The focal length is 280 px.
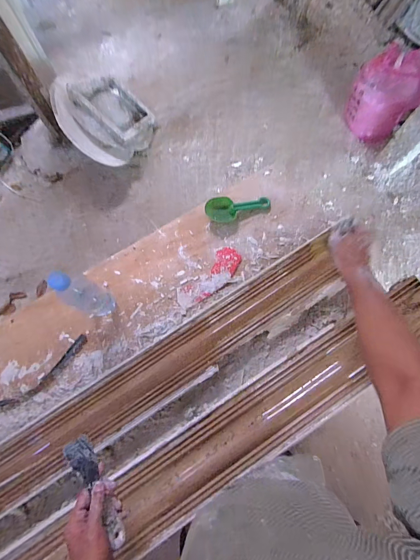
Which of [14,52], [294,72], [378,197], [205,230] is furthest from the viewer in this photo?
[294,72]

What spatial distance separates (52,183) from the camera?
1.798 metres

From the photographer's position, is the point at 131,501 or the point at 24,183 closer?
the point at 131,501

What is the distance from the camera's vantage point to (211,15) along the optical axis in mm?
2178

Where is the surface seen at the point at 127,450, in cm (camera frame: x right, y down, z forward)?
(-18.6, 38.2, 63.9)

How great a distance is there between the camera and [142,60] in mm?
2085

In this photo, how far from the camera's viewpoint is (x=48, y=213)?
1.777m

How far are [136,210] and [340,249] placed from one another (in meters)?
1.431

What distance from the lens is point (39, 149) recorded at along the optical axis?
1.806 m

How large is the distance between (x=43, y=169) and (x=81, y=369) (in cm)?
163.4

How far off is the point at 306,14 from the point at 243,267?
212.7 centimetres

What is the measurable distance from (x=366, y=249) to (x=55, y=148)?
1925 mm

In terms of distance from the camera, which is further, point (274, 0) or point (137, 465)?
point (274, 0)

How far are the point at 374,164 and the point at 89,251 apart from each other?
182.5 centimetres

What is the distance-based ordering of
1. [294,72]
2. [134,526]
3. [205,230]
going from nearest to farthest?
[134,526]
[205,230]
[294,72]

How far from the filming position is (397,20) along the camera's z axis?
195.3 cm

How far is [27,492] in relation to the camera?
573 millimetres

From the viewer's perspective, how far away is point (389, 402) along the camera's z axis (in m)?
0.385

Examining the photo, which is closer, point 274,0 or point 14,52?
point 14,52

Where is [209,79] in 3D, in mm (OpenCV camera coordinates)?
(-1, -1301, 1849)

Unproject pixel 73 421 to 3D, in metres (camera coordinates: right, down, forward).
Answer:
(-0.298, 0.309, 0.620)

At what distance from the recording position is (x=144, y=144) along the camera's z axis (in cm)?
180.6

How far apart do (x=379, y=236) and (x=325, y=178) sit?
0.481 metres
